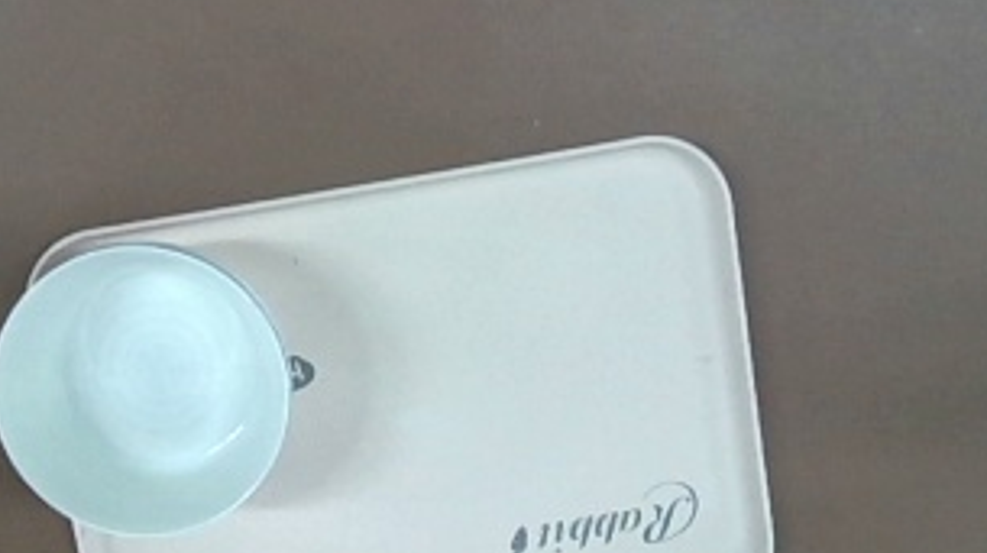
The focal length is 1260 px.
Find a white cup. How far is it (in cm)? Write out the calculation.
Pixel: (140, 360)
Edge pixels: (140, 244), (140, 535)
Apparent size = 535 - 244 = 291 px
True size ≈ 12.0 cm
Depth = focal length × true size / apparent size = 1260 × 12.0 / 291 = 52.0 cm
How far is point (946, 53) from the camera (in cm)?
52.9
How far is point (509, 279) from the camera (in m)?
0.54
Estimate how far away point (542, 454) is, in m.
0.56
